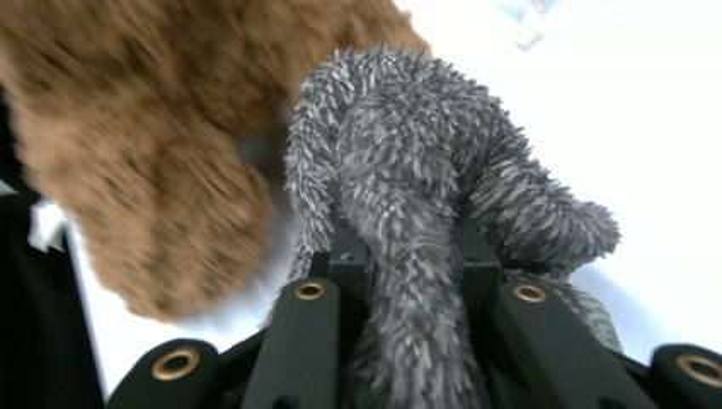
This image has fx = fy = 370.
Q: Work out how far the spot at (208, 190) is from the camera's viewpoint.
A. 11 in
B. 7 in
C. 20 in
A: B. 7 in
Q: I'd like the distance from the camera to the spot at (263, 261).
A. 8 in
B. 4 in
A: A. 8 in
Q: Which is farther away in this picture, the spot at (41, 287) or the spot at (203, 241)?
A. the spot at (41, 287)
B. the spot at (203, 241)
A: A. the spot at (41, 287)
